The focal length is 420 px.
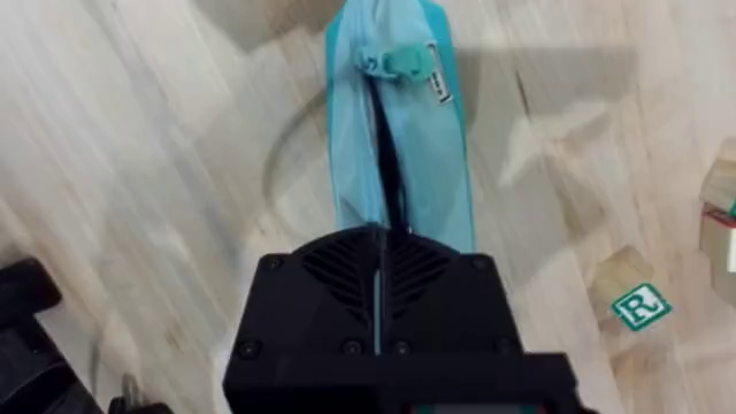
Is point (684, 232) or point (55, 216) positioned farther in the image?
point (55, 216)

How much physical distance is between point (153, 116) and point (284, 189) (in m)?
0.11

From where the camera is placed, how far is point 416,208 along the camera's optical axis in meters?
0.21

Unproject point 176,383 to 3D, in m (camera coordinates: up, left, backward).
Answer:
(-0.167, 0.180, -0.384)

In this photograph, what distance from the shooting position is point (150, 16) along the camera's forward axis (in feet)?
0.93

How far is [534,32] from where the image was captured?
26.1 cm

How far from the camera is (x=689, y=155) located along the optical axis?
0.900 ft

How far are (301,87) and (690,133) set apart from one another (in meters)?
0.26

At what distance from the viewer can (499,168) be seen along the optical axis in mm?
290

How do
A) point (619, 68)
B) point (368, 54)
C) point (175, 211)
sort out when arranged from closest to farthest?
point (368, 54) < point (619, 68) < point (175, 211)

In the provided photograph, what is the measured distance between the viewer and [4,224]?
1.146 feet

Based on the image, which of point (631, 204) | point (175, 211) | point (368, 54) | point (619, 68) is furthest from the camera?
point (175, 211)

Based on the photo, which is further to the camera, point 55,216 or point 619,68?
point 55,216

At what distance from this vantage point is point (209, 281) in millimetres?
345

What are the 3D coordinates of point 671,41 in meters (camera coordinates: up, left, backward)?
(0.097, -0.181, -0.255)

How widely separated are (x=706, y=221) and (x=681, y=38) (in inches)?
4.78

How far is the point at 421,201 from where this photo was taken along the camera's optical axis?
0.702 feet

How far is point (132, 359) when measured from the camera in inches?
14.99

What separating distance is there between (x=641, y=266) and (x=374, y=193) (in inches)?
8.43

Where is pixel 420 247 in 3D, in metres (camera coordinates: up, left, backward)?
(-0.019, -0.019, -0.168)

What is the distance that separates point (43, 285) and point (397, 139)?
342 millimetres

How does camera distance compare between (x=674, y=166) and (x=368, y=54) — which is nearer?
(x=368, y=54)

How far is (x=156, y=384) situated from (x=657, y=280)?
42.8cm
